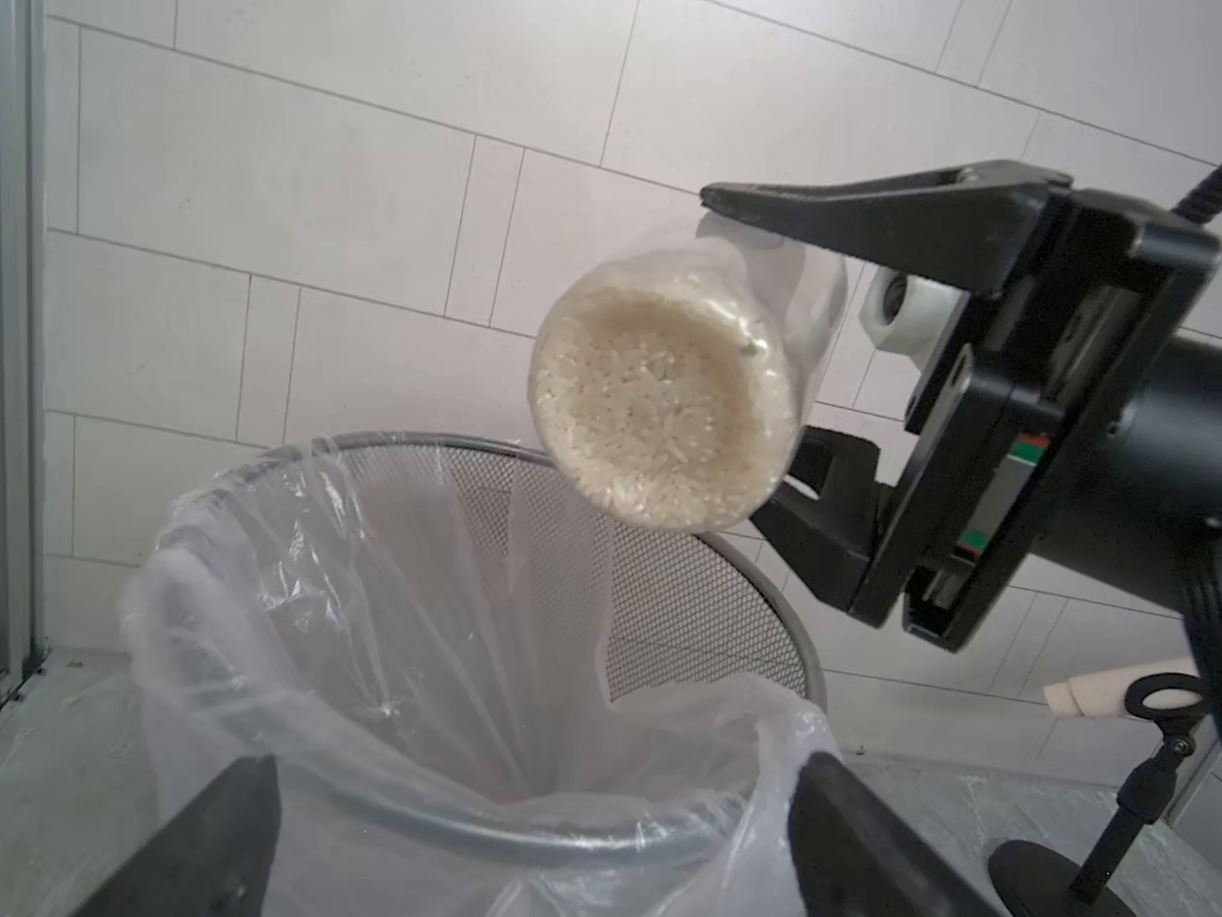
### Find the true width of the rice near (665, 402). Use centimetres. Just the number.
6.0

